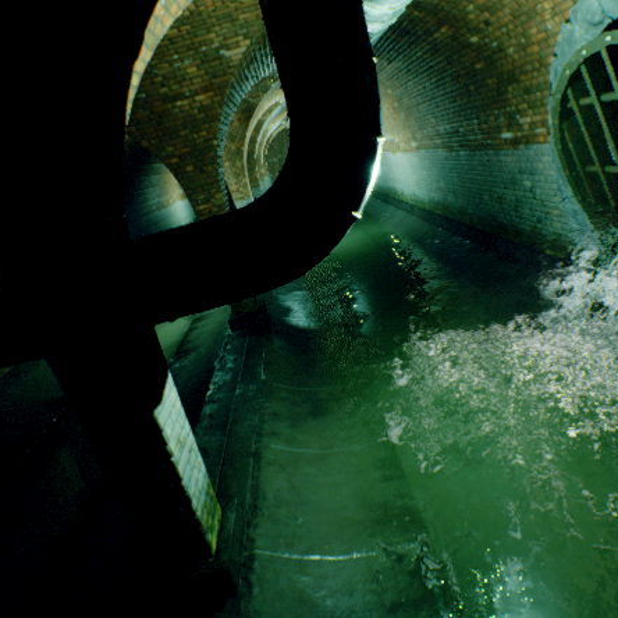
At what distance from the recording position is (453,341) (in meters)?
6.44

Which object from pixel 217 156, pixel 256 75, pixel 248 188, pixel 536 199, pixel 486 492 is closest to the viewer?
pixel 486 492

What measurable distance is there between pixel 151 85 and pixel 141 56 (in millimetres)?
3411

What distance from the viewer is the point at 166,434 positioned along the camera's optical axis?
9.48ft

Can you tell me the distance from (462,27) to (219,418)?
19.5 feet

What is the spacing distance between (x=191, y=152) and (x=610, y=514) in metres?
6.54

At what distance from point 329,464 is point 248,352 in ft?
8.99

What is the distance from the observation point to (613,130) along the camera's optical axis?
12.6ft

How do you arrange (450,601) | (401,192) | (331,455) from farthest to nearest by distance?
(401,192) > (331,455) > (450,601)

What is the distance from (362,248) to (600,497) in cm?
991

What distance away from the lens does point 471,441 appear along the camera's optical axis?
4524mm

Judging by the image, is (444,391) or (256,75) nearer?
(444,391)

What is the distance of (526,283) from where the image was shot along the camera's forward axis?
666cm

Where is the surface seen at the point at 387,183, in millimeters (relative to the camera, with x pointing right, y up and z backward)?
(2885, 4623, -15815)

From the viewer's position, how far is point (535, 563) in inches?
129

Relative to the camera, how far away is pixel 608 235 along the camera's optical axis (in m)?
4.68

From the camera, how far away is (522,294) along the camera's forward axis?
655 centimetres

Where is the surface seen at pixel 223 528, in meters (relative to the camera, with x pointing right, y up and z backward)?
(-0.62, -1.57, -3.41)

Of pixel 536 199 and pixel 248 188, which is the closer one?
pixel 536 199

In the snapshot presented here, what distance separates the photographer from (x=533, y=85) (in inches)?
211

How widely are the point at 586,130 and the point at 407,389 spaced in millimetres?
3443

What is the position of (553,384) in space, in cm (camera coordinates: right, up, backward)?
(257, -78, -475)

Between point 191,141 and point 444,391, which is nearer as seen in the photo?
point 444,391
